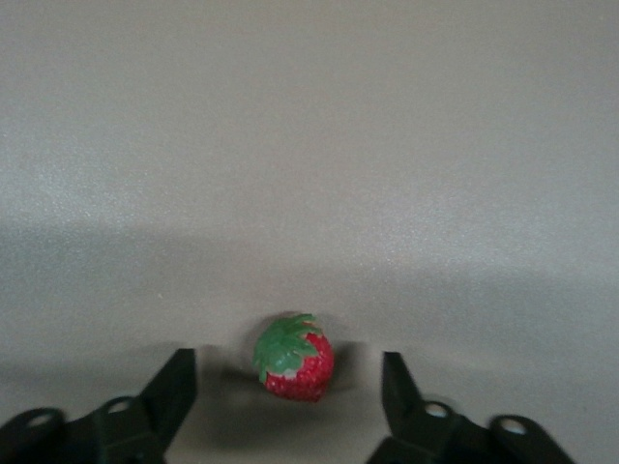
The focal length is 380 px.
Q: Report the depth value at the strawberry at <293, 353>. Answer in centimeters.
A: The camera is 13.8 centimeters from the strawberry at <293, 353>.
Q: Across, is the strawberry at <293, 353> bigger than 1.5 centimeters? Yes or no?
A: Yes
